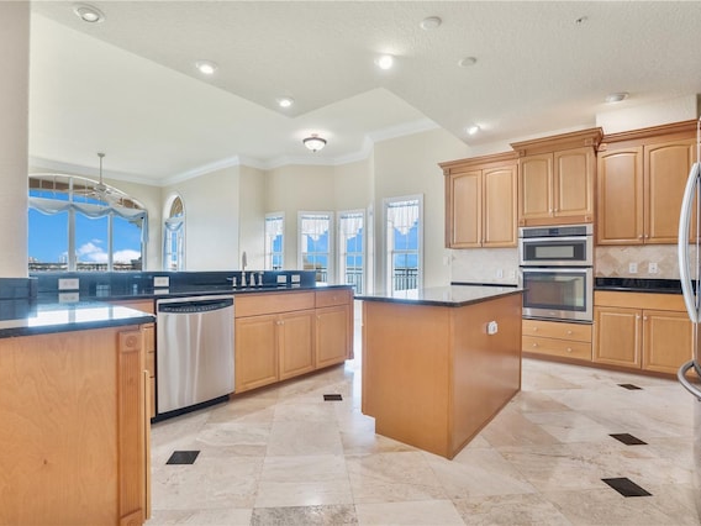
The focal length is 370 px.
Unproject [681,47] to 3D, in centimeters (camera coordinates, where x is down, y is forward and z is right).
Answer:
(-161, 283, 248)

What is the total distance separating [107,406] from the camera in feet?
4.44

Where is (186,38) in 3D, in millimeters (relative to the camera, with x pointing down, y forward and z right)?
(-1554, 2561, -1138)

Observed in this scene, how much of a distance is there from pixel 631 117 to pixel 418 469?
13.9 ft

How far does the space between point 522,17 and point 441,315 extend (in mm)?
2021

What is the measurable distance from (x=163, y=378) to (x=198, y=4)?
2429 mm

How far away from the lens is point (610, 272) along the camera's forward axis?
4.15 metres

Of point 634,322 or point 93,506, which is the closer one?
point 93,506

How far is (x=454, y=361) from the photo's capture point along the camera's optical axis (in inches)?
84.7

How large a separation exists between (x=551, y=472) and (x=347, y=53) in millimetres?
3004

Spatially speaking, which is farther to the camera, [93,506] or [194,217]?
[194,217]

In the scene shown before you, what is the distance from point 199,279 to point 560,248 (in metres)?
3.80

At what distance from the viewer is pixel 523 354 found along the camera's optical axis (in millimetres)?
4474

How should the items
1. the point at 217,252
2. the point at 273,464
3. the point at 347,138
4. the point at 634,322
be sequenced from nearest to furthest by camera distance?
1. the point at 273,464
2. the point at 634,322
3. the point at 347,138
4. the point at 217,252

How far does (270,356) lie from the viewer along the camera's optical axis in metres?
3.29

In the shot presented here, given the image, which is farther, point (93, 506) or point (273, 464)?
point (273, 464)

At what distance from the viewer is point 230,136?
19.6 ft

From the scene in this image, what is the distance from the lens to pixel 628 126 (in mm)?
4016

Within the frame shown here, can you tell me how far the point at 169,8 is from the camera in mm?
2267

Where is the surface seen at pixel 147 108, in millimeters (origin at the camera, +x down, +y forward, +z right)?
(-2027, 4822, -2663)

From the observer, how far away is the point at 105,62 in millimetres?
3681

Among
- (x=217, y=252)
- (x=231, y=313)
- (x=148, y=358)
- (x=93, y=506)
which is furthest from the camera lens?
(x=217, y=252)

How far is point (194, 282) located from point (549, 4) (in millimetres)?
3429
